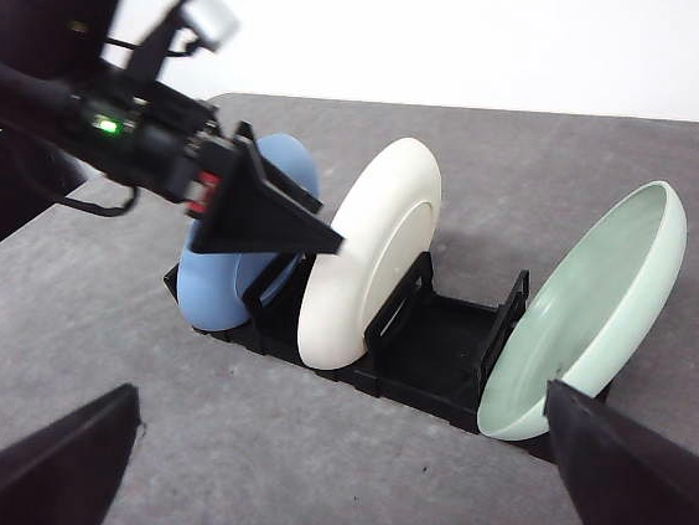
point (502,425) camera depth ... 35.7 cm.
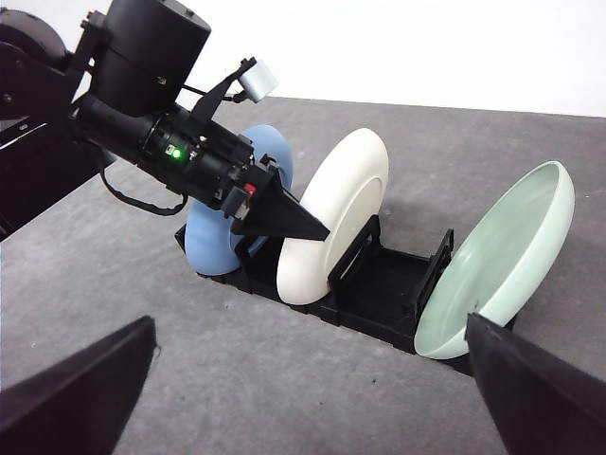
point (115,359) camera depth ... 9.4 cm.
